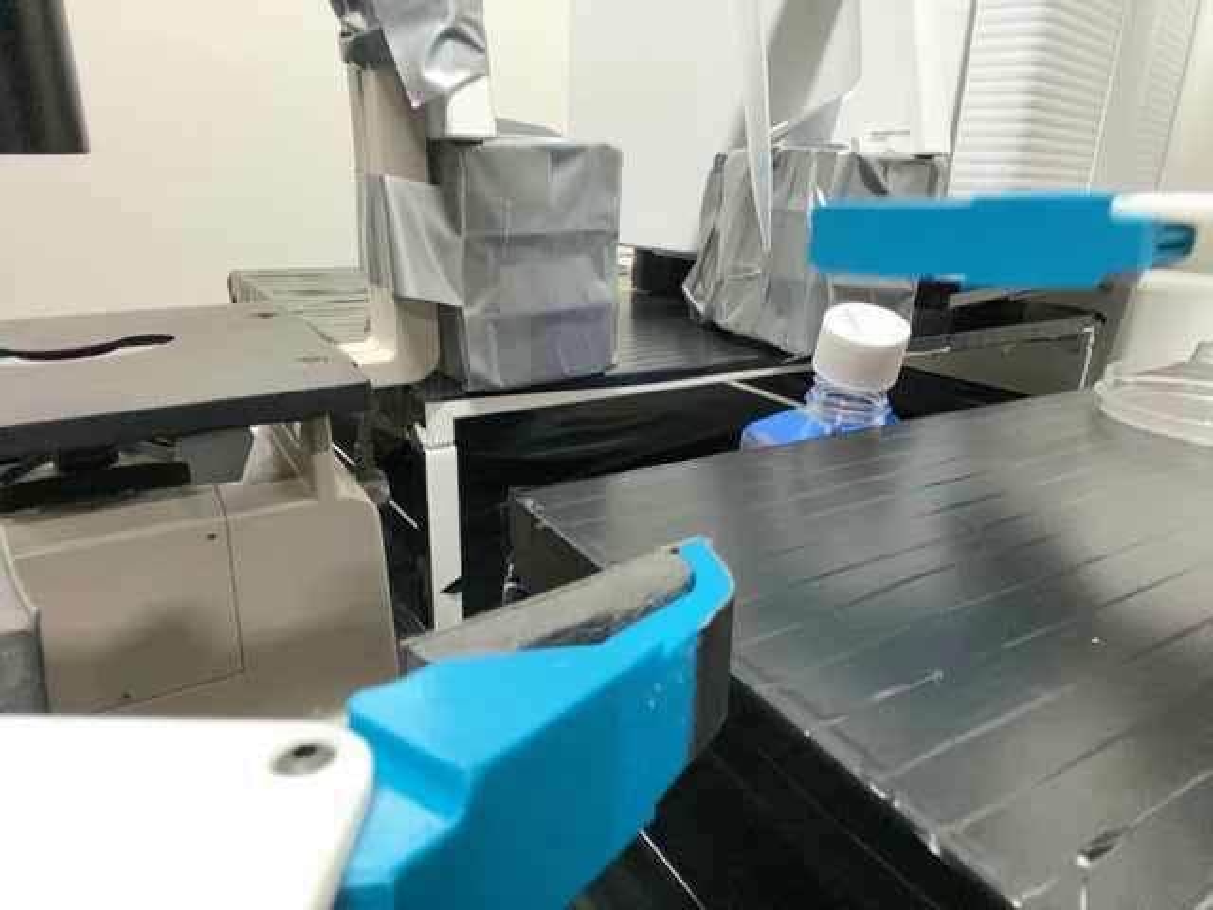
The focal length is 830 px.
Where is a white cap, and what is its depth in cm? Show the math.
Location: (861, 340)
Edge pixels: (818, 334), (902, 358)
Size in pixels = sqrt((902 - 818)^2 + (358 - 334)^2) = 87 px
Physical size: about 3.8 cm
Depth = focal length * physical size / size in pixels = 830 * 3.8 / 87 = 36.3 cm
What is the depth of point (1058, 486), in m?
0.293
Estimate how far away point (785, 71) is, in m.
0.563
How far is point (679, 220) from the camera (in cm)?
64.3
